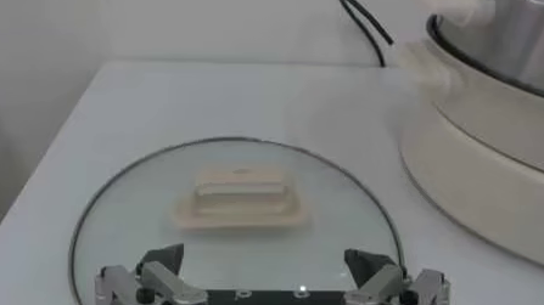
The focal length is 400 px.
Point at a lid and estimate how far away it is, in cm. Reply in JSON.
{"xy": [248, 257], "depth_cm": 32.3}
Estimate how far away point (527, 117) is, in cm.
28.6
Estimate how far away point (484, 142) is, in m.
0.32
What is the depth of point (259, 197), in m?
0.32
